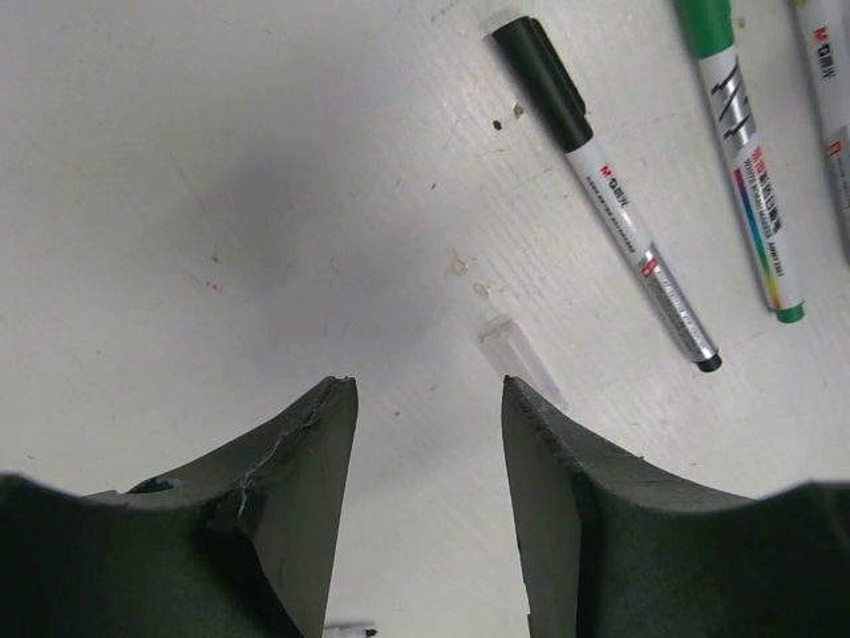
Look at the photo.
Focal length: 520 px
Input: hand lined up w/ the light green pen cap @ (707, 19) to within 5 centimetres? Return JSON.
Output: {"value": false}
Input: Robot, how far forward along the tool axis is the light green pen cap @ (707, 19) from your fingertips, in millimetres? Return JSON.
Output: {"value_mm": 83}
